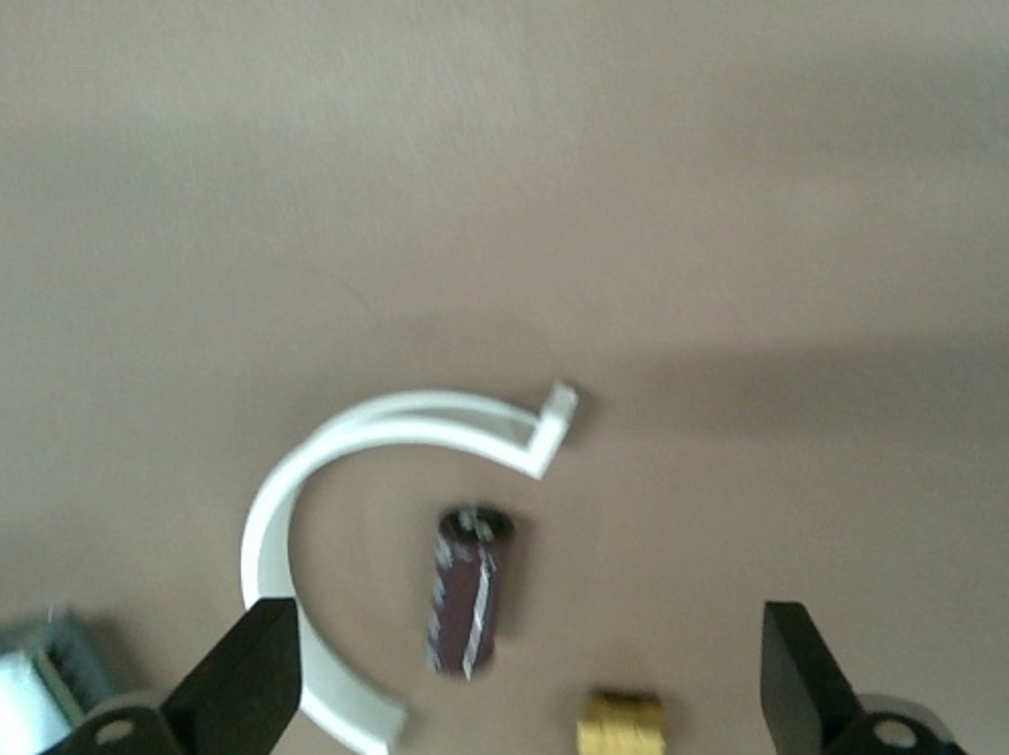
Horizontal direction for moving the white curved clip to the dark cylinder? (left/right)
Right
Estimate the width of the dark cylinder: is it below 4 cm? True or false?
True
